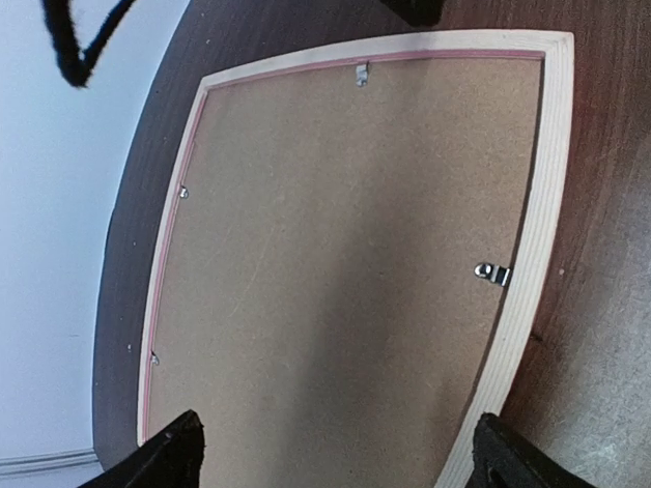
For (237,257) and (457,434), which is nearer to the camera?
(457,434)

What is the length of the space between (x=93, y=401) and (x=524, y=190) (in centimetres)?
73.7

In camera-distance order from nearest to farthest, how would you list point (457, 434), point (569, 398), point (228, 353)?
point (569, 398)
point (457, 434)
point (228, 353)

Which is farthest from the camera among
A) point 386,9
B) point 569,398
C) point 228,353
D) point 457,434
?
point 228,353

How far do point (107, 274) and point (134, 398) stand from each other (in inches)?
8.29

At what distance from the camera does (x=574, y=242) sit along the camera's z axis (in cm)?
13.4

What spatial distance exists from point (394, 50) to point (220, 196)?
0.181m

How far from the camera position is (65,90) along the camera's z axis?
408 millimetres

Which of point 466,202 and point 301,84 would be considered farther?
point 301,84

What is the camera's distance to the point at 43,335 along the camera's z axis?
0.472 m

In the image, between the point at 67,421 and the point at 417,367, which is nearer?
the point at 417,367

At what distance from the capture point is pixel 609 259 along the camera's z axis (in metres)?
0.122

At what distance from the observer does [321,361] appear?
205 mm

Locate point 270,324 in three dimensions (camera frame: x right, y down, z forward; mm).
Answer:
(-38, 55, 232)

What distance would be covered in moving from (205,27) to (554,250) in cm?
47.7

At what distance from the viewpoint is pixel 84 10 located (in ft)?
1.238

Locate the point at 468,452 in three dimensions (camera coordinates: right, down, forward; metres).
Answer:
(0.071, 0.104, 0.143)

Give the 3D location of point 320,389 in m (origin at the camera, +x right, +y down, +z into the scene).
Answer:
(-0.003, 0.090, 0.203)

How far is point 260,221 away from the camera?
0.250 m

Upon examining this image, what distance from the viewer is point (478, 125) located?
16.6cm

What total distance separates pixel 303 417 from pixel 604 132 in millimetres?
241

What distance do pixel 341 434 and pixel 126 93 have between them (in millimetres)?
581

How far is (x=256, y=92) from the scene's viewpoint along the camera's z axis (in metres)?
0.280
